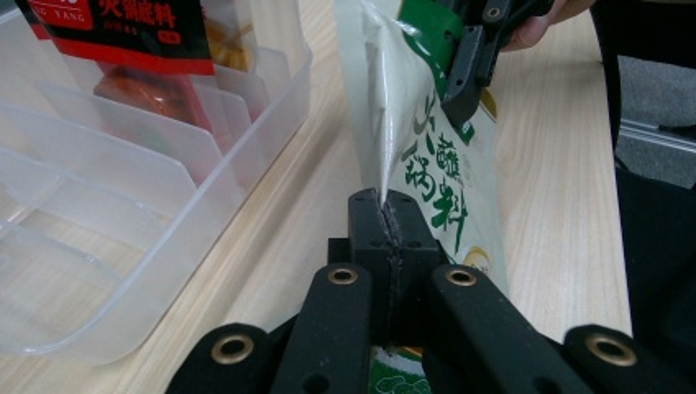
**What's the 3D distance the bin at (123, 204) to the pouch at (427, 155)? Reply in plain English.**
My estimate is 6.4 in.

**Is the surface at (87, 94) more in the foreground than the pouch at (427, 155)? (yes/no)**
no

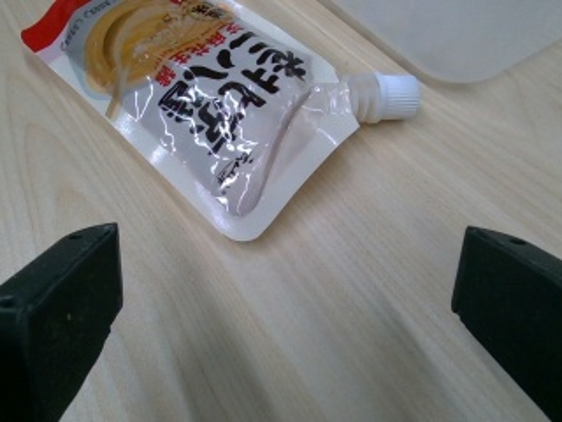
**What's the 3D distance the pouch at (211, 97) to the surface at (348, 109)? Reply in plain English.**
My estimate is 2.1 in.

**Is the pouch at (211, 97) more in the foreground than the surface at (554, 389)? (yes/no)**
no

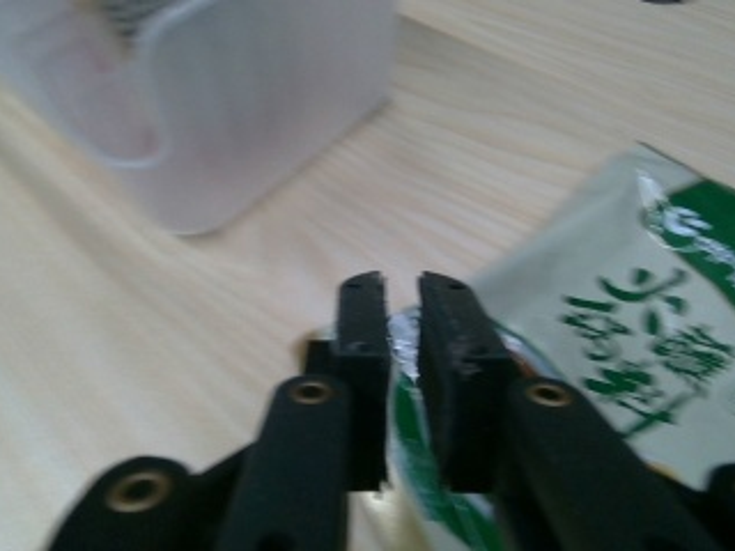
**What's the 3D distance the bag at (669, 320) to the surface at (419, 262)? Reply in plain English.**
My estimate is 3.4 in.

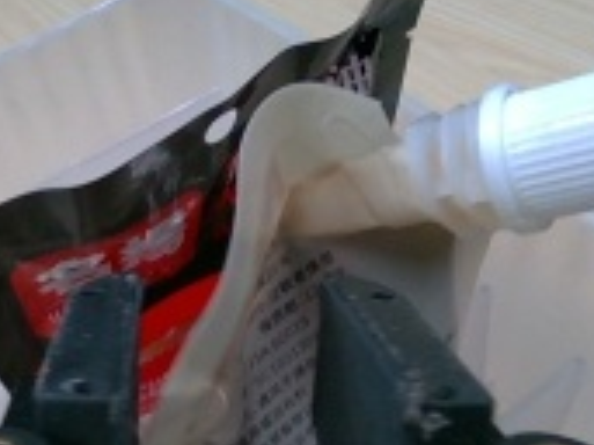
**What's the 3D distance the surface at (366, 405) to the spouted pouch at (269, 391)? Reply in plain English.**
My estimate is 1.7 in.

